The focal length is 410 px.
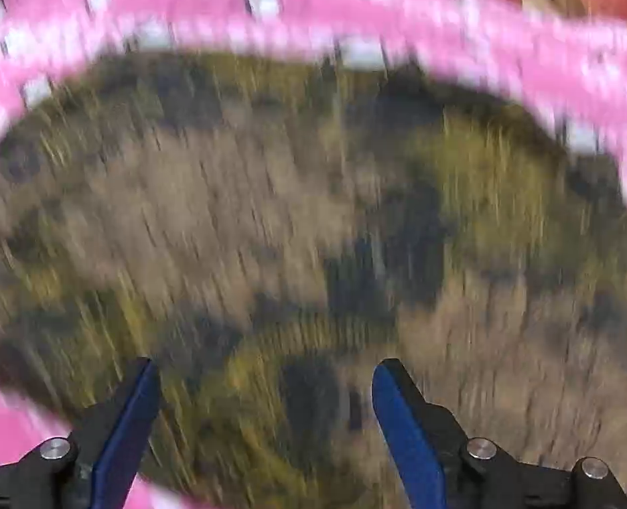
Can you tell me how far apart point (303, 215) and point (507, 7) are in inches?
15.98

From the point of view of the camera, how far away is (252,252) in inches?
7.30

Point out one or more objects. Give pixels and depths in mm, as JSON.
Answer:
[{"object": "garment", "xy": [288, 242], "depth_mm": 190}]

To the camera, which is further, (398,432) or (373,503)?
(373,503)

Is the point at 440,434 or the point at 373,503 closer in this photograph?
the point at 440,434

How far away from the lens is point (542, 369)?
0.515 ft

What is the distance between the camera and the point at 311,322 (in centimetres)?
16.8

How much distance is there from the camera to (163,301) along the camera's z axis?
167mm

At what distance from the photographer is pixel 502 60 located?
0.280 m

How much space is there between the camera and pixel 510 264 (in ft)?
0.631

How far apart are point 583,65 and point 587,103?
0.091m

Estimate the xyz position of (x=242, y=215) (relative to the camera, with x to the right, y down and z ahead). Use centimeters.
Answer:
(-3.5, -1.9, 19.7)

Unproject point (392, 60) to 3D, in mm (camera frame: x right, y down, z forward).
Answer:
(60, -139, 271)

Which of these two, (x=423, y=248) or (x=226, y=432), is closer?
(x=226, y=432)

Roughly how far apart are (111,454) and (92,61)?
336mm

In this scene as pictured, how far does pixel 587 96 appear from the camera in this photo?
27.5cm

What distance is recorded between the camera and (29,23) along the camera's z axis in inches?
12.84

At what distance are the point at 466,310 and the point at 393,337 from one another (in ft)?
0.127
